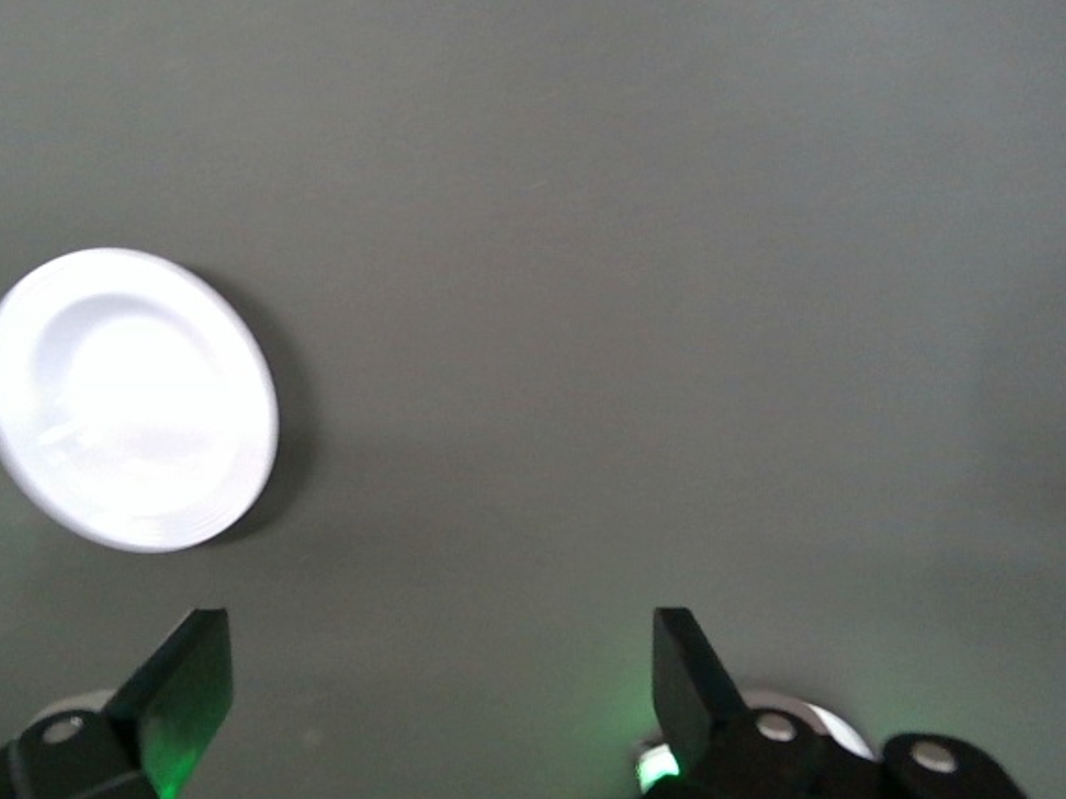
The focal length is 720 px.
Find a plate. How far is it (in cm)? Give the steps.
Location: (127, 390)
Edge pixels: (14, 286), (241, 513)
Apparent size = √((241 - 14)² + (513 - 286)²) = 321 px
True size ≈ 21.8 cm
Depth = focal length × true size / apparent size = 720 × 21.8 / 321 = 48.9 cm
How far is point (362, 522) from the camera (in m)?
0.532
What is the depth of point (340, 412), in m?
0.513
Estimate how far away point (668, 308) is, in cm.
46.1
